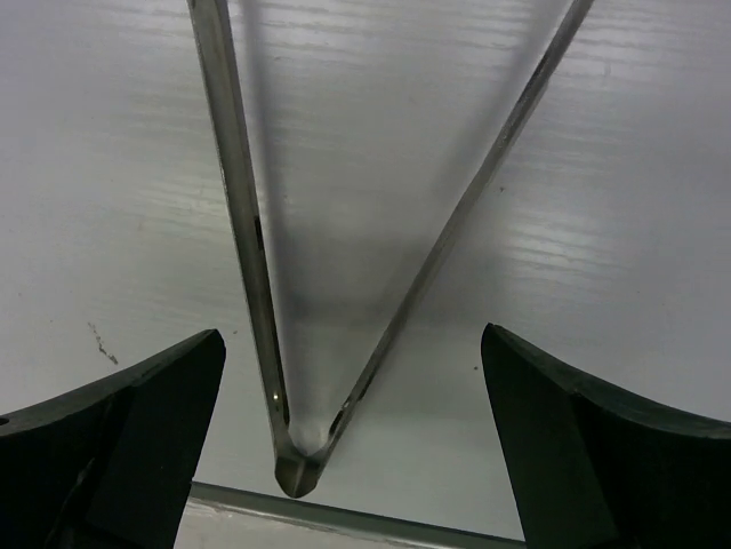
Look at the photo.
Of the point at (386,149) and the point at (165,435), which sits deeper in the scene? Reply in plain English.
The point at (386,149) is farther.
Compare the point at (32,512) with the point at (141,323): which one is closer to the camera? Reply in plain English.
The closer one is the point at (32,512).
Could you check which is nearer to the camera, the point at (667,169) or the point at (104,255)? Reply in plain English.
The point at (667,169).
Give an estimate of the distance between the point at (141,323) and the point at (386,149). [cm] Reply in plain English.
13.0 centimetres
Is distance camera to the point at (53,366) smaller than 30 centimetres? (Y/N)
Y
